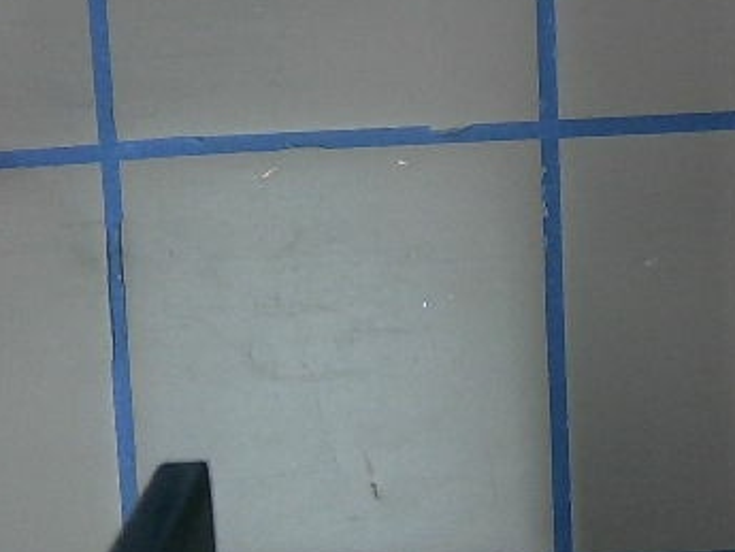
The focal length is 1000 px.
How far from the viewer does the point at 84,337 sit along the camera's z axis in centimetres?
55.9

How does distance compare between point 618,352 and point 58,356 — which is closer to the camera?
point 618,352

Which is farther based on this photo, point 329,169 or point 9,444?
point 9,444

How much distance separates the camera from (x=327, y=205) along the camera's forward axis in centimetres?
53.7

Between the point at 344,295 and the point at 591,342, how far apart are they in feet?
0.442

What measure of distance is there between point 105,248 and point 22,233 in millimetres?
47

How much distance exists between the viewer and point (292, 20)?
53.0 cm

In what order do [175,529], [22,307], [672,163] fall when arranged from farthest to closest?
1. [22,307]
2. [672,163]
3. [175,529]

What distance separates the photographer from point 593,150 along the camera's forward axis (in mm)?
518

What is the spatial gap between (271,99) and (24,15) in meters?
0.141

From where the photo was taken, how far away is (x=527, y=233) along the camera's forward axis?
1.726 ft

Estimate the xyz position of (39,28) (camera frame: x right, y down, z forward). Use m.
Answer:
(-0.176, -0.133, 0.545)

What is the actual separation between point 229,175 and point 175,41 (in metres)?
0.077

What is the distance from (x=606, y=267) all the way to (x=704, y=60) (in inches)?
4.72

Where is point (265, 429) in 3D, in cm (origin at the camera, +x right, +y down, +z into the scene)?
(-5.5, 8.3, 55.2)

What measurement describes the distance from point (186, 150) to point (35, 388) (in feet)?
0.513

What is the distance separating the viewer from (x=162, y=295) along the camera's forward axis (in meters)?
0.552

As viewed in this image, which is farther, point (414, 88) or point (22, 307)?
point (22, 307)

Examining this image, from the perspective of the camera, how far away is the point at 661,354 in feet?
1.717

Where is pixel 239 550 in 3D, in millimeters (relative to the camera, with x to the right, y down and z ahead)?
(-70, 151, 561)

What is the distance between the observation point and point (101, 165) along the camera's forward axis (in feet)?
1.801

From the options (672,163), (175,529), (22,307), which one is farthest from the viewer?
(22,307)

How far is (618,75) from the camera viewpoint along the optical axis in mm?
513
